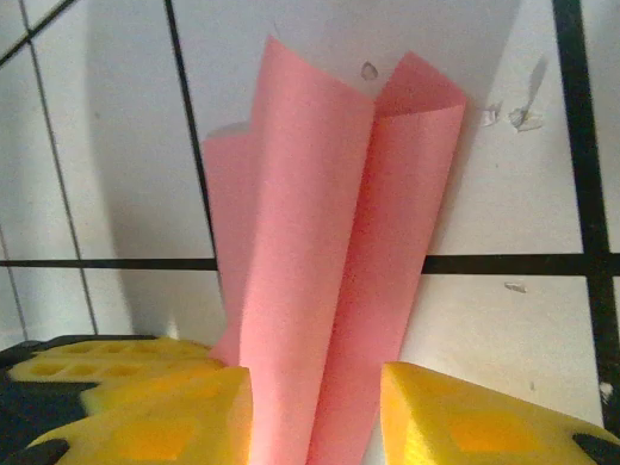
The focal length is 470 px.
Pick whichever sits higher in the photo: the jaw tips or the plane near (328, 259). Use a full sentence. The plane near (328, 259) is higher in the photo.
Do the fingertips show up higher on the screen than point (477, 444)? Yes.
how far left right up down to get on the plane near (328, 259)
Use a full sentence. Lining up the fingers on the plane near (328, 259) means moving them 0.3 cm right and 2.0 cm up.
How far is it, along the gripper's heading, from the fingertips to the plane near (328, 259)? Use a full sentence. The approach-axis offset between the TCP and the plane near (328, 259) is 1.7 cm.
